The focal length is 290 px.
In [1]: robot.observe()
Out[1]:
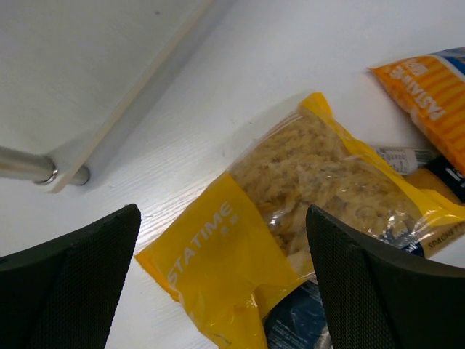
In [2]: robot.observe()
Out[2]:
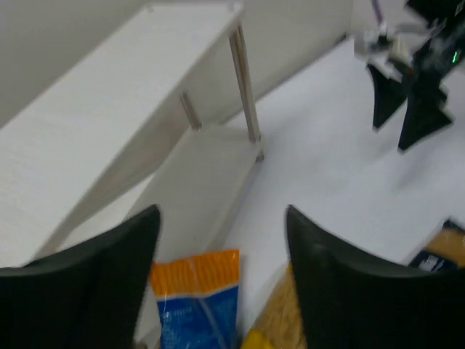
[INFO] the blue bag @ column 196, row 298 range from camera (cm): 41.6
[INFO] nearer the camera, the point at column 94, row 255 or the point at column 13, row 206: point at column 94, row 255
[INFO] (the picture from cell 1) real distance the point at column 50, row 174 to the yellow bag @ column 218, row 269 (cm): 18.3
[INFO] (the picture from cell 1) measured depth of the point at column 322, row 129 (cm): 28.1
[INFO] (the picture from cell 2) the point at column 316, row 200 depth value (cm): 60.1
